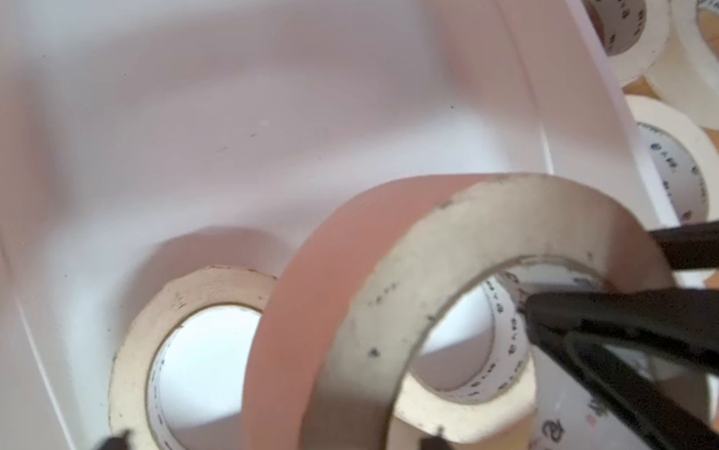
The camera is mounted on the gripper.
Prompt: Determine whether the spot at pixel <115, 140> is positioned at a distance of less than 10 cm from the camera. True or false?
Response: False.

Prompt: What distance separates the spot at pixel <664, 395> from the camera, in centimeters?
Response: Looks like 14 cm.

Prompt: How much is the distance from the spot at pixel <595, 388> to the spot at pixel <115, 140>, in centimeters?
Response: roughly 26 cm

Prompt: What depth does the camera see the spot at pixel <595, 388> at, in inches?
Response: Depth: 6 in.

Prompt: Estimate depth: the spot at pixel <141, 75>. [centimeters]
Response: That's 29 cm.

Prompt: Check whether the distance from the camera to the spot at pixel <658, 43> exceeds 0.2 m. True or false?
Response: True.

